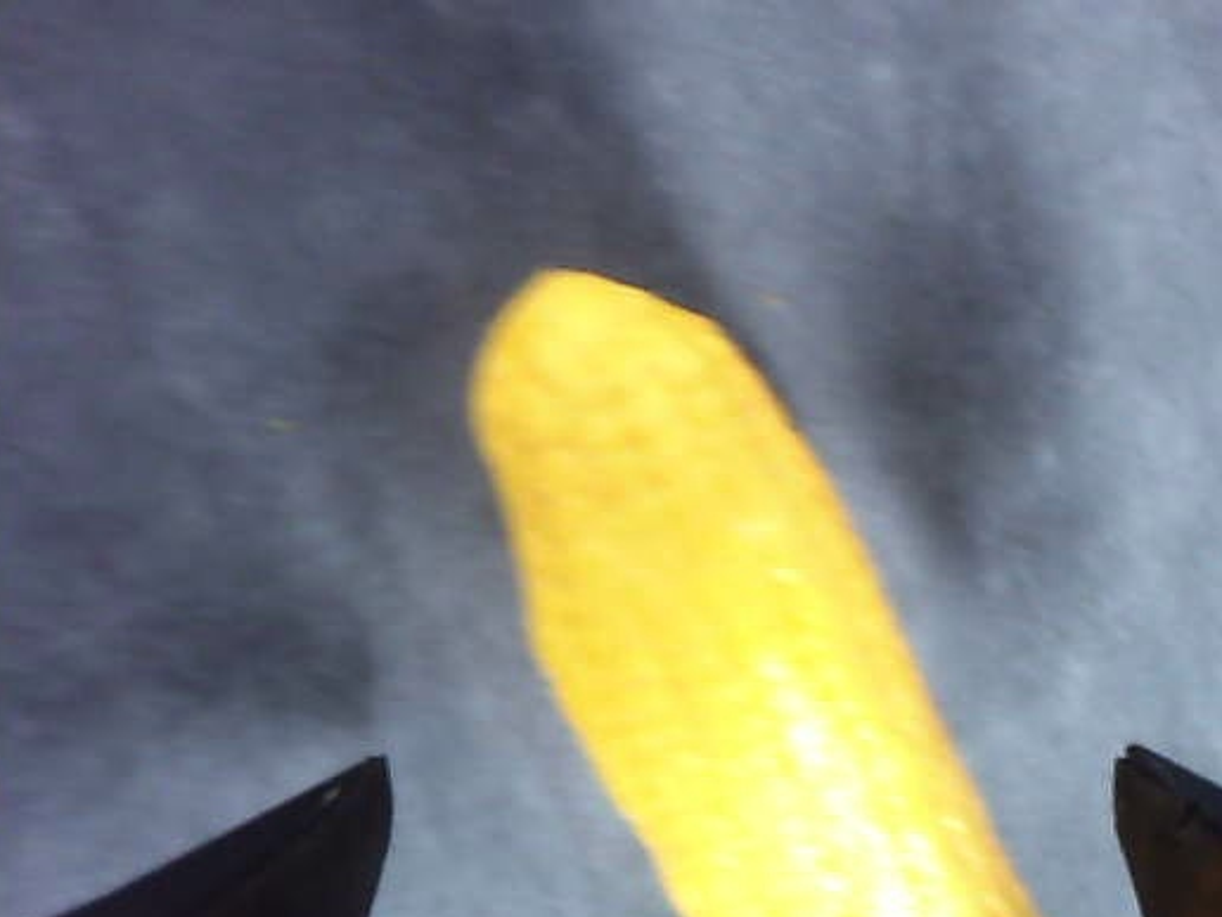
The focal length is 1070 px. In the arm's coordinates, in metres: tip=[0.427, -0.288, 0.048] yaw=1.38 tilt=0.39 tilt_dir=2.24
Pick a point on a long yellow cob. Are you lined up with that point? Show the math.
Long yellow cob: pixel (763, 759)
Going straight down, the gripper lands at: (756, 787)
Offset right in the picture ≈ -0.001 m
Offset up in the picture ≈ 0.005 m
Picture right, in the arm's axes = (cos(yaw), sin(yaw)) = (cos(1.38), sin(1.38)) = (0.190, 0.982)
Picture up, in the arm's axes = (-sin(yaw), cos(yaw)) = (-0.982, 0.190)
Move = offset right * picture right + offset up * picture up = -0.001 * (0.190, 0.982) + 0.005 * (-0.982, 0.190) = (-0.005, 0.000) m
Goal = tip + move = (0.427, -0.288) + (-0.005, 0.000) = (0.422, -0.288) m
Length of the move = sqrt((-0.005)^2 + 0.000^2) = 0.005 m
Lined up (within 0.02 m)? 0.005 < 0.02, so yes
